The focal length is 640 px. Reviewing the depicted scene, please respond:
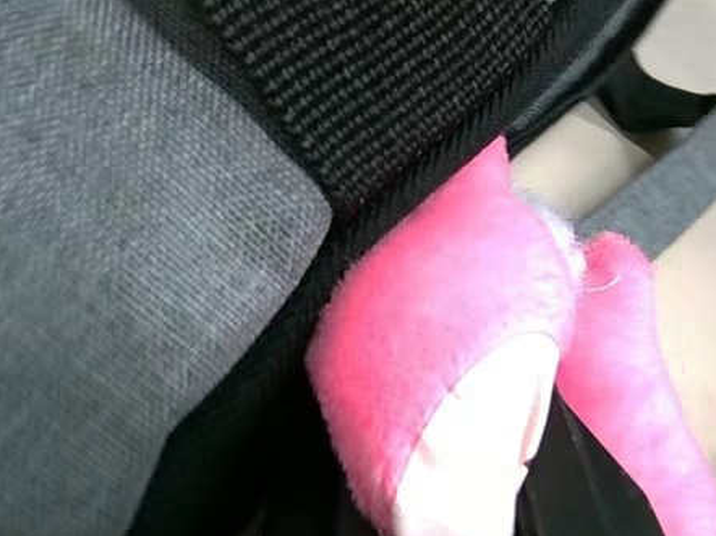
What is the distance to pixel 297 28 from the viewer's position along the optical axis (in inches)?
2.48

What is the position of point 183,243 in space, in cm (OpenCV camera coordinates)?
(-1.6, -0.2, 5.9)

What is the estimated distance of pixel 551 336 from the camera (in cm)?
6.0

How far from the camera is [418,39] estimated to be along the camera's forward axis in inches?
2.66

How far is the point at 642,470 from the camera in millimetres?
86

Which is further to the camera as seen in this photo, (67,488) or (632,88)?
(632,88)

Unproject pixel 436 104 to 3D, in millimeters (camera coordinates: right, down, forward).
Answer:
(8, -17, 68)

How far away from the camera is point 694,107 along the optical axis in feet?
0.599

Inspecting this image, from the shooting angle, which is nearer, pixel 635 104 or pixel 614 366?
pixel 614 366

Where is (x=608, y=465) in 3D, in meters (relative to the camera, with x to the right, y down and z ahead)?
(0.025, 0.020, 0.063)

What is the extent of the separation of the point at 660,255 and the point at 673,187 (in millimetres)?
23

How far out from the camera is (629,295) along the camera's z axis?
0.334 feet

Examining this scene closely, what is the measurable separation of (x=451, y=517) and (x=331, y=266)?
2.6 cm

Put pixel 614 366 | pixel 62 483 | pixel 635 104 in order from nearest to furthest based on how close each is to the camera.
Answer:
1. pixel 62 483
2. pixel 614 366
3. pixel 635 104

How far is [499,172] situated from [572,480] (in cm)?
3.2

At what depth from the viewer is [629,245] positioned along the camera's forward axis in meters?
0.111

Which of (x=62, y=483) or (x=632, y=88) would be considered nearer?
(x=62, y=483)

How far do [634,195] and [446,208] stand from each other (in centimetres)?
10.7

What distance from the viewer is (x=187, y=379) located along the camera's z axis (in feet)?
0.202

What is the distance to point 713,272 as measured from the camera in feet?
0.522

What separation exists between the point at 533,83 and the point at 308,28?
0.081 feet

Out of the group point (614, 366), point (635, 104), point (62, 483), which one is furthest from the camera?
point (635, 104)
